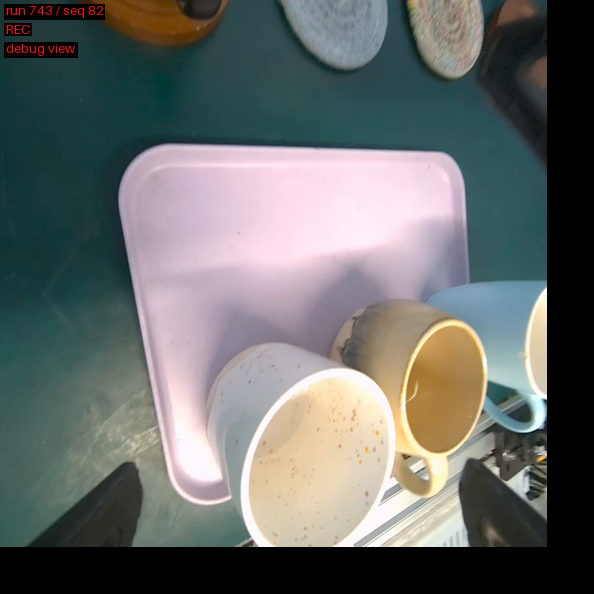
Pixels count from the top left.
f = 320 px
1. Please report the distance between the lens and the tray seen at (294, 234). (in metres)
0.244 m.
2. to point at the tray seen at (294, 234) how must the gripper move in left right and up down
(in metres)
0.000 m to the left, 0.014 m up.
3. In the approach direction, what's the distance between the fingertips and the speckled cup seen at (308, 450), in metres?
0.093 m.
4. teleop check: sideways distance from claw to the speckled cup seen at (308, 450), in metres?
0.009 m to the right.
